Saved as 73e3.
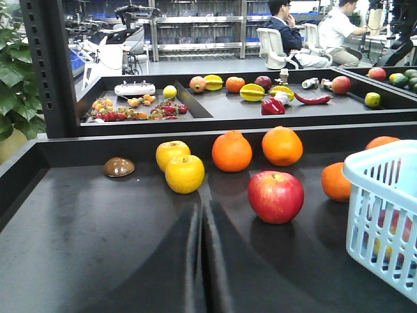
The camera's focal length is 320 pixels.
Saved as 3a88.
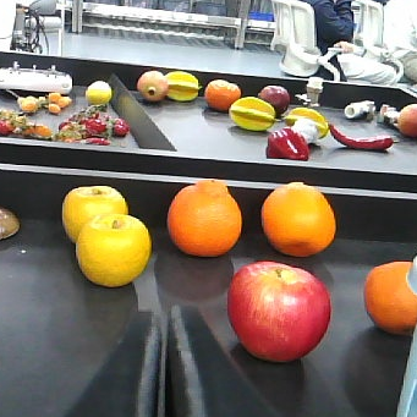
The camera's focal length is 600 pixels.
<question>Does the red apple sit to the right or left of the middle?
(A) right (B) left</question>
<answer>(A) right</answer>
